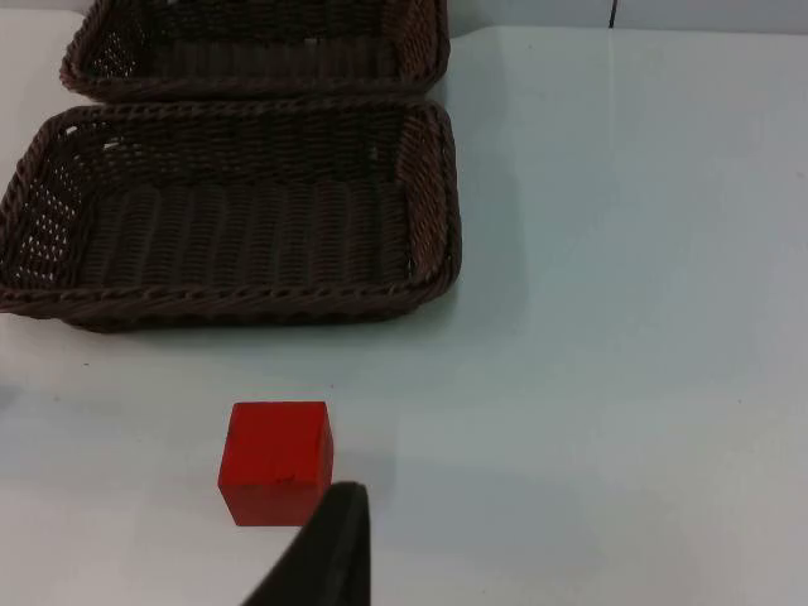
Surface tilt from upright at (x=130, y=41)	15 degrees
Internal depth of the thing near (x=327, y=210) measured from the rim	5.0 centimetres
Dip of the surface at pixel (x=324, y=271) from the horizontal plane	1 degree
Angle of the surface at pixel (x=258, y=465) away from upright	88 degrees
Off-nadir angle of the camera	41 degrees
